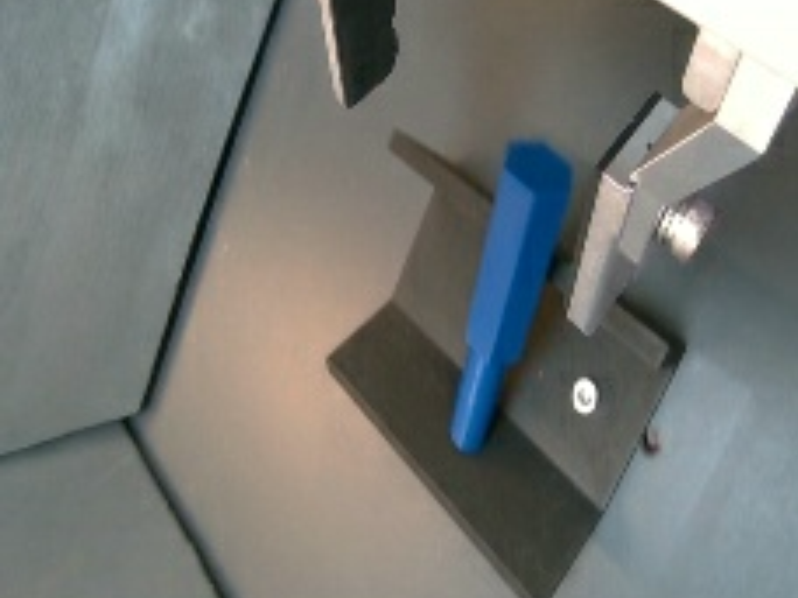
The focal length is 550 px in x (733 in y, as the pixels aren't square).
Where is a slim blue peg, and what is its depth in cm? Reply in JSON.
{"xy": [537, 183], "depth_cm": 15.2}
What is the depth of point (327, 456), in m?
0.291
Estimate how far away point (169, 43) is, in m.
0.317
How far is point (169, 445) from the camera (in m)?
0.361
